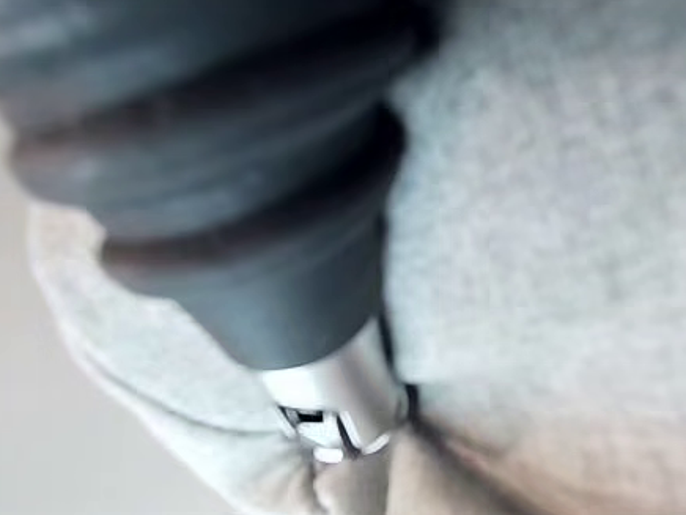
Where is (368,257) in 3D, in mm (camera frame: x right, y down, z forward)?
(4, 0, 72)

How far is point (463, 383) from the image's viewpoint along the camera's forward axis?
7.9 cm

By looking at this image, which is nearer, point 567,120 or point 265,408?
point 567,120

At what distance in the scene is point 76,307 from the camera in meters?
0.092

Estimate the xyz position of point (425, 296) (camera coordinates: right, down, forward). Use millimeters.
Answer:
(13, 6, 76)

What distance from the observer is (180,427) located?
0.098m

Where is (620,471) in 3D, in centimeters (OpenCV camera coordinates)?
(4.0, 3.1, 6.3)

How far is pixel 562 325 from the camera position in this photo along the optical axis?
67 millimetres

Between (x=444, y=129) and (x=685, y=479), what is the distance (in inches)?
2.28

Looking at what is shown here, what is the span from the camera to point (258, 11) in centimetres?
5.3

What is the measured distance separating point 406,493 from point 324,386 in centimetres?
2.6

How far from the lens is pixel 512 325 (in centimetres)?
7.1

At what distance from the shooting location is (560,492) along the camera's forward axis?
6.8 centimetres

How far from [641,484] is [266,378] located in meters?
0.059

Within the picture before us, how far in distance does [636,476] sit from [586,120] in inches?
1.95

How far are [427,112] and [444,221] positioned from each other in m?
0.015

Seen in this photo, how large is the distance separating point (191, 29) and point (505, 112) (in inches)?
1.53

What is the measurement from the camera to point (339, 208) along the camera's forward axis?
0.203 feet

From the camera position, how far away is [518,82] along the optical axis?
62 mm

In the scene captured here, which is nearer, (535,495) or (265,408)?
(535,495)
